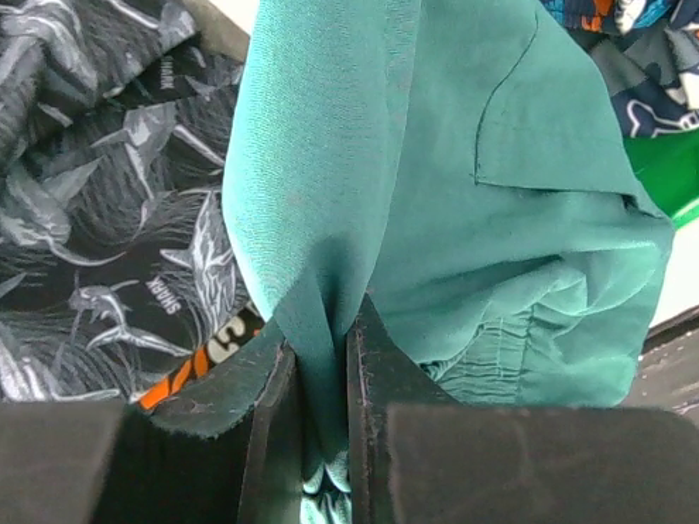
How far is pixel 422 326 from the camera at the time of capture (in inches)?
7.50

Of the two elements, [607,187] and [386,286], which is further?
[607,187]

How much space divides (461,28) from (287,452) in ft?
0.46

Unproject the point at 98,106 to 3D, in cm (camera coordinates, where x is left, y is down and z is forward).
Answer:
(18.2, -11.3, 39.5)

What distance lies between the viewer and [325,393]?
120 millimetres

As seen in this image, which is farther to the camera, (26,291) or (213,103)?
(213,103)

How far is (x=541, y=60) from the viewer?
195 mm

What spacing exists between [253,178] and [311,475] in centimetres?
6.6

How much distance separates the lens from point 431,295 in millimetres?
196

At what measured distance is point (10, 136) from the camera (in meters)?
0.31

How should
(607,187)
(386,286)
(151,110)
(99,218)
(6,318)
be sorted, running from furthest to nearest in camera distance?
(151,110) > (99,218) > (6,318) > (607,187) > (386,286)

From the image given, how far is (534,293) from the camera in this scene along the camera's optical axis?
0.706 feet

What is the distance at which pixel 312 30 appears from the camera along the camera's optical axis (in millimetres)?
114

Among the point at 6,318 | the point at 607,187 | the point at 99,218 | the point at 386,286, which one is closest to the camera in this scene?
the point at 386,286

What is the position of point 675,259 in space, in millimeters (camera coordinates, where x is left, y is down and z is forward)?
(-231, -2, 390)

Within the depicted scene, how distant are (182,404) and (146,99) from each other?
1.288 ft

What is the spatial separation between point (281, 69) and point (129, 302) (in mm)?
249

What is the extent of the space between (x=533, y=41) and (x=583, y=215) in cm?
7.1

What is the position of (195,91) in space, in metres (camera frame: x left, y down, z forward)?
(0.122, -0.135, 0.432)

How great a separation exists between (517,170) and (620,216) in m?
0.06

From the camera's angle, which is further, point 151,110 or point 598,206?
point 151,110

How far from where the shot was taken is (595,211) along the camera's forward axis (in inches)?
8.72

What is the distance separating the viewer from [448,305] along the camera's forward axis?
19.8 centimetres
